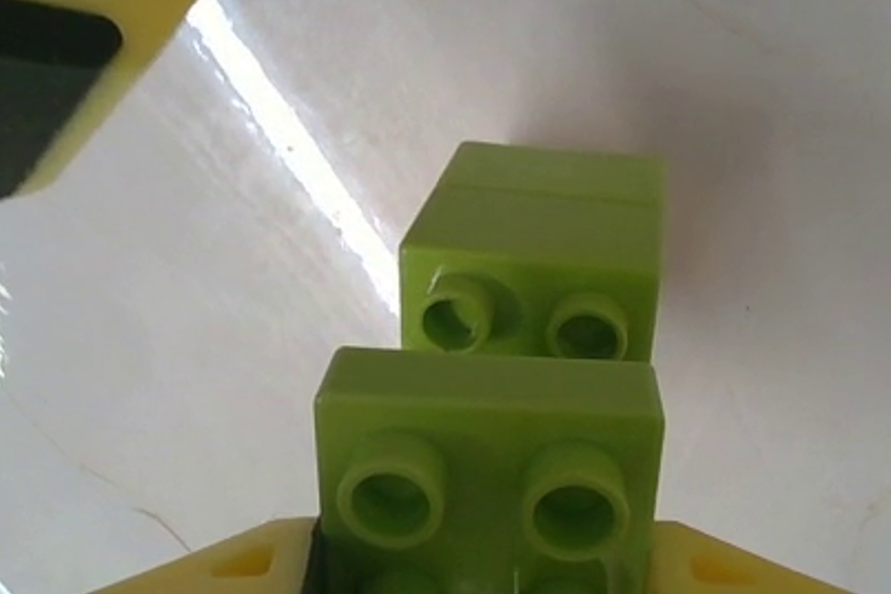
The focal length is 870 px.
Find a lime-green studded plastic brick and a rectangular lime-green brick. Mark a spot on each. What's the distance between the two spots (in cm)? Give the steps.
Lime-green studded plastic brick: at (530, 253), depth ~ 11.0 cm
Rectangular lime-green brick: at (486, 484), depth ~ 8.2 cm
Gap across the image ~ 2.3 cm
Depth gap = 11.0 - 8.2 = 2.8 cm
Total distance = sqrt(gap across the image**2 + depth gap**2) = sqrt(2.3**2 + 2.8**2) = 3.6 cm
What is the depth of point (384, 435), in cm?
8.1
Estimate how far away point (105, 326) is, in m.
0.219
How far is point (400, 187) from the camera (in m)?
0.189
